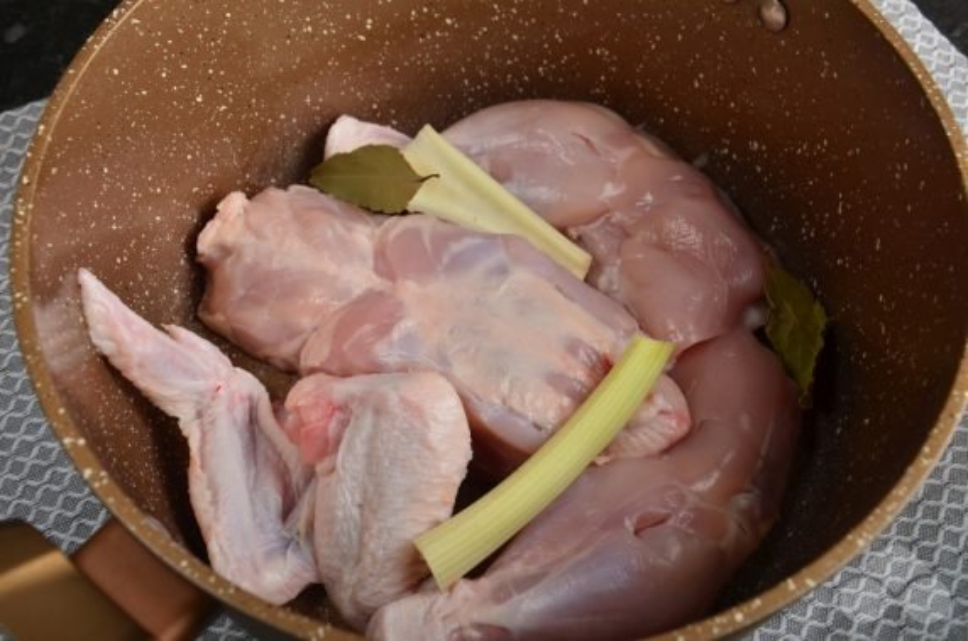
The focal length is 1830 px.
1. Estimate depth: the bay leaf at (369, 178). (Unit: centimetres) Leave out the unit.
68.0
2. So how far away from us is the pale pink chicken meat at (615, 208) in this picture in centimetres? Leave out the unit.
68.1
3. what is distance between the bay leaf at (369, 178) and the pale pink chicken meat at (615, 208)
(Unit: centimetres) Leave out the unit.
9.2
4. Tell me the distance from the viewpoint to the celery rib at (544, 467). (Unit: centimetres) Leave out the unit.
60.5
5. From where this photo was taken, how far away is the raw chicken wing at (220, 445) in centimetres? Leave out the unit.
61.7
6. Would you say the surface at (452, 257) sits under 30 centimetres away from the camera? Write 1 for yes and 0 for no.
0
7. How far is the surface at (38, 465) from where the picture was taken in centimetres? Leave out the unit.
68.3
